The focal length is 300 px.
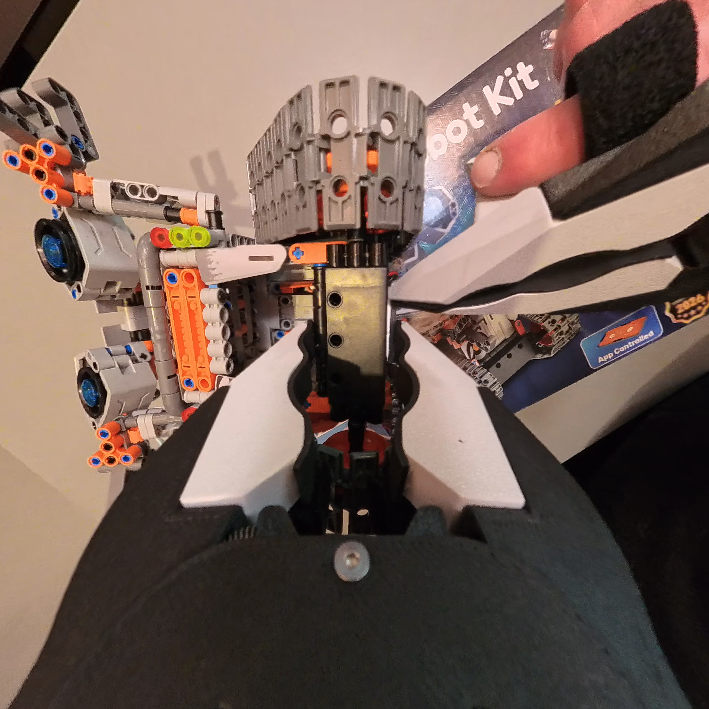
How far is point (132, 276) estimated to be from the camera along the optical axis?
13.5cm

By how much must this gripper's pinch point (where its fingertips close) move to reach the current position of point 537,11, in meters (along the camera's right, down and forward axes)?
(0.134, -0.236, 0.067)

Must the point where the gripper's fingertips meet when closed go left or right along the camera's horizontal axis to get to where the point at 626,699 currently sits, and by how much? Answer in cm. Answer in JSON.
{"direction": "right", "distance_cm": 3.3}

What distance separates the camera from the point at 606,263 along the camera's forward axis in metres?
0.104

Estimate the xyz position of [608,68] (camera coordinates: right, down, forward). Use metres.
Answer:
(0.063, -0.071, 0.074)

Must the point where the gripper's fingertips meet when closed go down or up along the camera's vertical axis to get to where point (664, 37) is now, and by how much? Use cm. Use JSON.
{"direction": "up", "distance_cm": 5.7}

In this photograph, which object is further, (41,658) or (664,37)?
(664,37)

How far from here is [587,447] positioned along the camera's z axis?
1.003ft

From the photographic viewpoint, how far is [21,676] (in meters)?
0.617

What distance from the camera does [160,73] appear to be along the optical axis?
0.785 feet

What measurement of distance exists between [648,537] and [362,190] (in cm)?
29.9

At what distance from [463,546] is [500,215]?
92 millimetres

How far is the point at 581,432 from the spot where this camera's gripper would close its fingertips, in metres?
0.288

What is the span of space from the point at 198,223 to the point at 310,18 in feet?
0.739

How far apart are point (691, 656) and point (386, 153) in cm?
30.5

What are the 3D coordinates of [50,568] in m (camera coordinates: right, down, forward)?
(-0.563, 0.395, 0.550)

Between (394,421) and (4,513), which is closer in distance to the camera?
(394,421)

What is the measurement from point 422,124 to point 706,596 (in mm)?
303

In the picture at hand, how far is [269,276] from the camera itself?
0.503ft

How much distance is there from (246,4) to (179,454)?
0.330 m

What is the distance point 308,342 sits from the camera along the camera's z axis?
4.73 inches

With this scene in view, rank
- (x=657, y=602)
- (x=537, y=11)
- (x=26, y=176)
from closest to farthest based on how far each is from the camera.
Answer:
(x=657, y=602)
(x=537, y=11)
(x=26, y=176)

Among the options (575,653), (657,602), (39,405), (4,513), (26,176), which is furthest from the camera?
(4,513)

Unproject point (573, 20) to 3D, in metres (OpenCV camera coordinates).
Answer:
(0.065, -0.098, 0.088)

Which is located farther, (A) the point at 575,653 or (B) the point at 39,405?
(B) the point at 39,405

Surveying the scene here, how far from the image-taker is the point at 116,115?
24.8 cm

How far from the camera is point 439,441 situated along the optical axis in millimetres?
75
